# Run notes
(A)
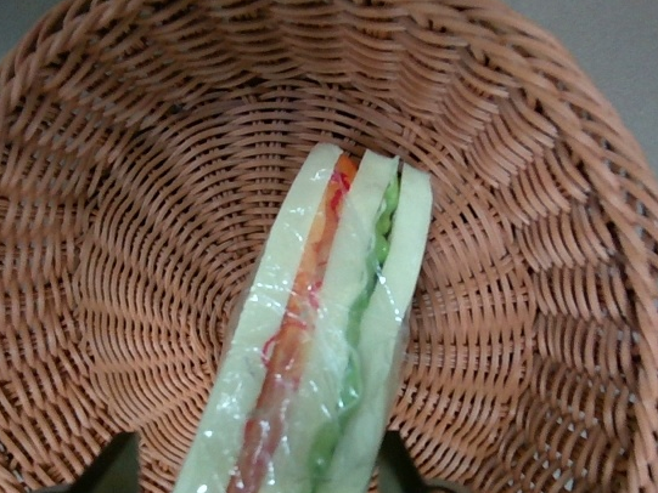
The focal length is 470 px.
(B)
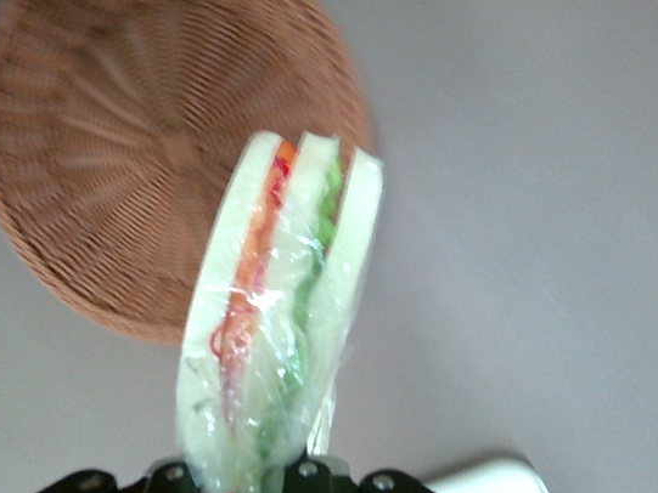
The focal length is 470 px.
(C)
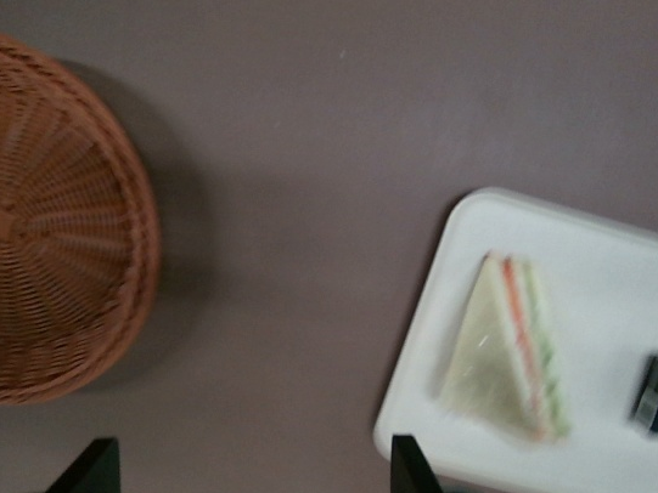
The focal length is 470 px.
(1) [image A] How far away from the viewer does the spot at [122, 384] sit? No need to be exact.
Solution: 24 cm.
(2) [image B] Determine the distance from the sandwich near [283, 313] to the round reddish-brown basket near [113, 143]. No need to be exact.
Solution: 32 cm.
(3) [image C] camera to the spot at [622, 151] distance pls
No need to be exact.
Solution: 39 cm.
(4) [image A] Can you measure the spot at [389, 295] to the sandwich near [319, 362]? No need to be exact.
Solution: 3 cm.
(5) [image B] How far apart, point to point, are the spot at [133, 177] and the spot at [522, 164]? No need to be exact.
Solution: 31 cm.
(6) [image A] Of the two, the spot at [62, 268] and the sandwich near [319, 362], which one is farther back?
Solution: The spot at [62, 268].
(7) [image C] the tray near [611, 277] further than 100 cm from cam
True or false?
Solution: False.
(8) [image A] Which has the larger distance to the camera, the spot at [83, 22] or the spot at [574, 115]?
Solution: The spot at [83, 22].
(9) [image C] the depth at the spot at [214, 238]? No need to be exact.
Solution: 41 cm.
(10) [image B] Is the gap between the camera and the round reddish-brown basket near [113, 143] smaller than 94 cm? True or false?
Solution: True.
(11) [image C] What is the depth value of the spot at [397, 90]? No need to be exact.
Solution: 38 cm.
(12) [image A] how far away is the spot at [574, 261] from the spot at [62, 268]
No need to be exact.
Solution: 23 cm.
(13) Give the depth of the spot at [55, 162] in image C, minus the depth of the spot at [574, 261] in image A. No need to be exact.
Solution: 21 cm.
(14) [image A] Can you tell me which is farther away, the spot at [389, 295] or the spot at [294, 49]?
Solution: The spot at [294, 49].
